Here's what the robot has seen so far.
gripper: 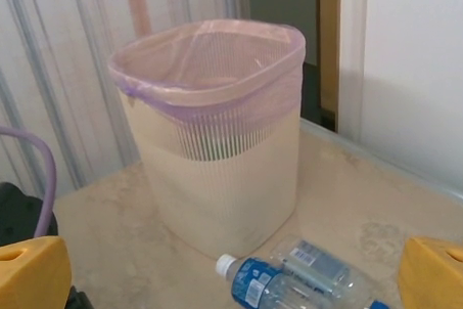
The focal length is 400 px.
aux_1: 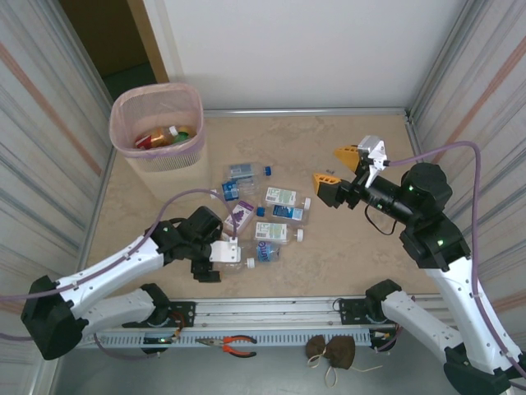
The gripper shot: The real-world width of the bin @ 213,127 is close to 25 centimeters.
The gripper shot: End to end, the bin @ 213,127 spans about 38 centimeters.
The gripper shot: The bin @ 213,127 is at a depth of 48 centimeters.
